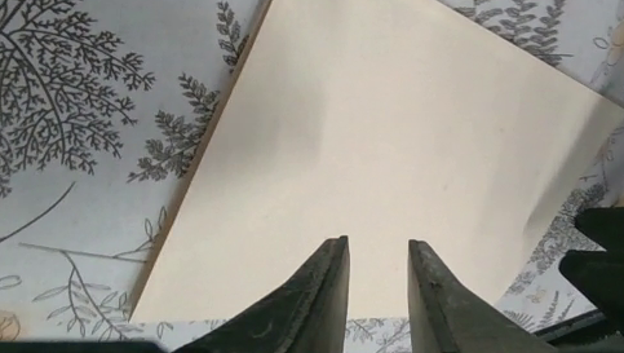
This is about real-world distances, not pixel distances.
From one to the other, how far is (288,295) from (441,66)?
10.9 centimetres

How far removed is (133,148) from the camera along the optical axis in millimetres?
153

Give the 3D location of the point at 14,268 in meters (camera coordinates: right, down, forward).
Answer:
(-0.079, 0.025, 0.159)

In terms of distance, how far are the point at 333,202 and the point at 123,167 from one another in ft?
0.236

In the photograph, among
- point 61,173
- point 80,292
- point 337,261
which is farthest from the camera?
point 80,292

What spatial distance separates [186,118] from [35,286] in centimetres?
6.4

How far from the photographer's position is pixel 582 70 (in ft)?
0.701

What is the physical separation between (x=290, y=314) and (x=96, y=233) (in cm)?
9.1

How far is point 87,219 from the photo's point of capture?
16.0 cm

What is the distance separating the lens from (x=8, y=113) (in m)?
0.136

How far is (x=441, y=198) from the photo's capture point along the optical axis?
22.1 cm

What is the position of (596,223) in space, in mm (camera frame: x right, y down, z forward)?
(147, 24, 271)

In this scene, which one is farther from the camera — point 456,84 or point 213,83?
point 456,84

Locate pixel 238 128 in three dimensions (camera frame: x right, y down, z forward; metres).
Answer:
(-0.020, -0.014, 0.163)

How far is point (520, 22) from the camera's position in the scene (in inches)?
7.30

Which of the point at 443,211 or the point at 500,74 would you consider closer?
the point at 500,74

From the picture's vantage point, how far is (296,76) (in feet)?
0.529

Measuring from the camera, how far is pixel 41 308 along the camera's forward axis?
170 millimetres

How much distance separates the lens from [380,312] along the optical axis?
0.247 meters

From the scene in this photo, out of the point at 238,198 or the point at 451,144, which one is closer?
the point at 238,198

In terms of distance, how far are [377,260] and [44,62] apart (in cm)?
14.1

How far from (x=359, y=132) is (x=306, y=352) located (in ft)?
0.375

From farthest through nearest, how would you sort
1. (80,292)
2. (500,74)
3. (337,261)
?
(500,74) > (80,292) > (337,261)
